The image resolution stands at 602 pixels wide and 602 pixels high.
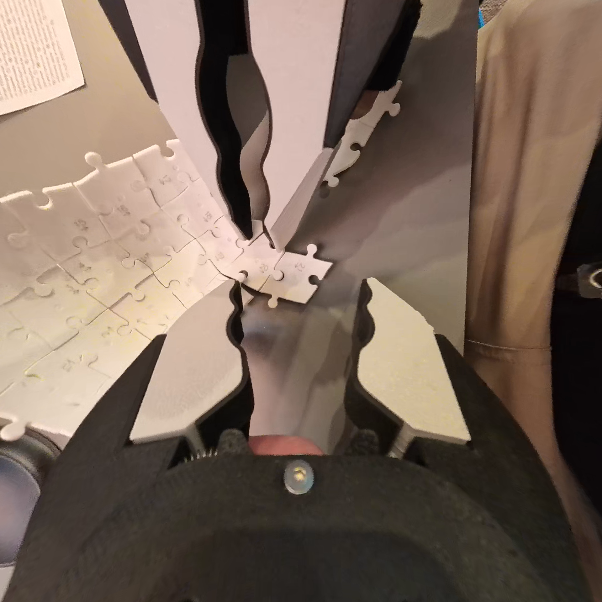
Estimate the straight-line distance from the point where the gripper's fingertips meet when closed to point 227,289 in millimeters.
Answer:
45

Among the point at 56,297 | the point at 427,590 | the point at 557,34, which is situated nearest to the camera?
the point at 427,590

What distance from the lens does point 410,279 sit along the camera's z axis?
14.1 centimetres

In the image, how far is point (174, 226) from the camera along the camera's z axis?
5.26 inches

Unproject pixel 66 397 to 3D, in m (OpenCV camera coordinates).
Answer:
(-0.092, 0.038, 0.099)

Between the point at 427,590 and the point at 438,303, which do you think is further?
the point at 438,303

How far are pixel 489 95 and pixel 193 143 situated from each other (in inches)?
6.79

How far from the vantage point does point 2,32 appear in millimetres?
153

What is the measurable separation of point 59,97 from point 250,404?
218mm

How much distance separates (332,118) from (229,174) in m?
0.052

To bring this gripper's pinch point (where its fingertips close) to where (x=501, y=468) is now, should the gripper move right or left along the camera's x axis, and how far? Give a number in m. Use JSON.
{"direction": "right", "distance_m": 0.042}

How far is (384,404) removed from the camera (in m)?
0.066

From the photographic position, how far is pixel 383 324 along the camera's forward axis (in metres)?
0.094

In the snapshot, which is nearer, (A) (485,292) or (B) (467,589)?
(B) (467,589)

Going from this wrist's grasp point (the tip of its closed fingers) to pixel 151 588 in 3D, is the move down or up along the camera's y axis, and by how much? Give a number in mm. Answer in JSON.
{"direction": "down", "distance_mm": 52}

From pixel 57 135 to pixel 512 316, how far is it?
0.289m

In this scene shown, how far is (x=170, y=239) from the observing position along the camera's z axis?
0.444 feet

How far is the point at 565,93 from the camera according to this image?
0.131 metres

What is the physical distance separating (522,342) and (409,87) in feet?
0.499

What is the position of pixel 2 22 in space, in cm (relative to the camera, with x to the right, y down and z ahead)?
(-18.1, -16.8, 15.3)

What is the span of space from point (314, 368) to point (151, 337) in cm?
9.0

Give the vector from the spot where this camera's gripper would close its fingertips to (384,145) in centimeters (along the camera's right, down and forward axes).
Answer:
(4.6, -7.5, -0.3)

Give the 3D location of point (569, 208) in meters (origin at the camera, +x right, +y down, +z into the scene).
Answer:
(0.137, -0.047, 0.129)

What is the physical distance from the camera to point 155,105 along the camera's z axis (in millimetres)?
149

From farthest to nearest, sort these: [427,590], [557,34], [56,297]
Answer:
[557,34]
[56,297]
[427,590]

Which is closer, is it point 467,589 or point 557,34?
point 467,589

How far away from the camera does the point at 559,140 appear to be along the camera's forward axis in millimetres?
131
